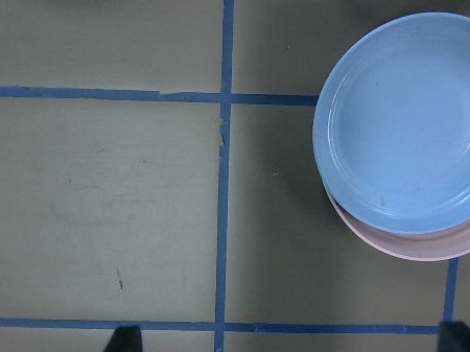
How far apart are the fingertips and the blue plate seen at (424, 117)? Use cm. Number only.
36.6
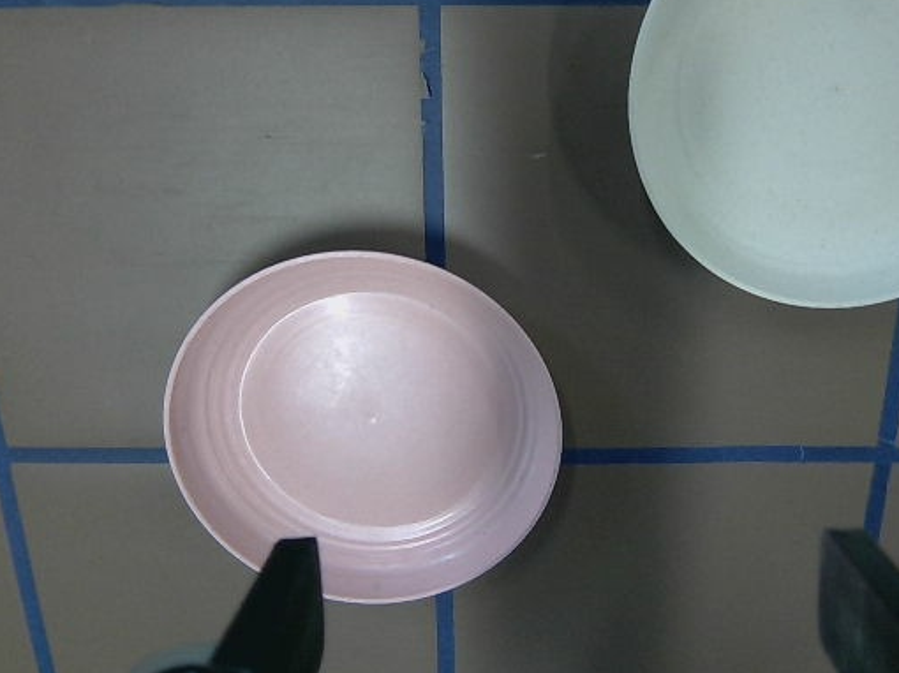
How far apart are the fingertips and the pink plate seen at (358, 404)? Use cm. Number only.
29.8
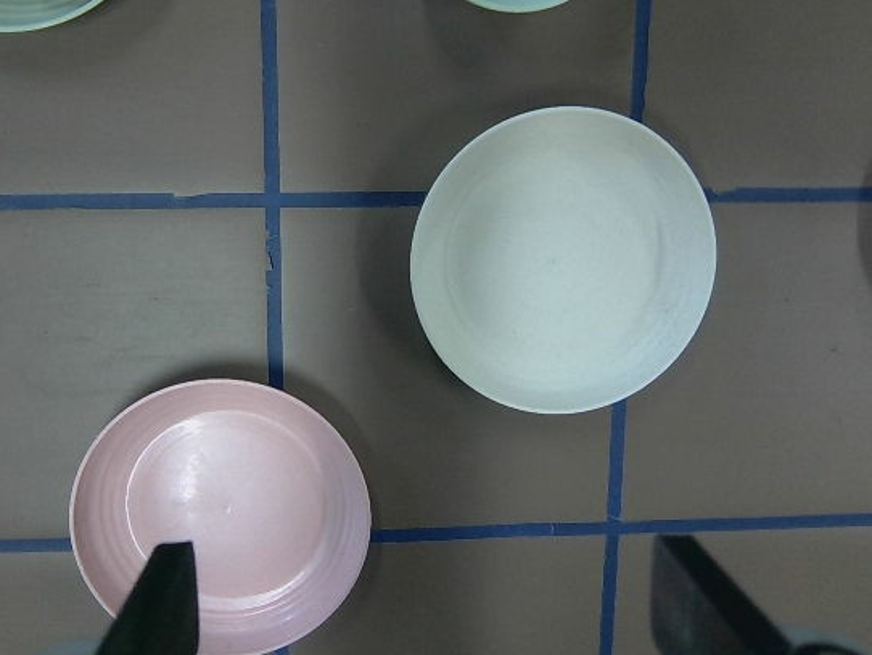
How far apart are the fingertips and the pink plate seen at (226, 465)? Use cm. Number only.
39.2
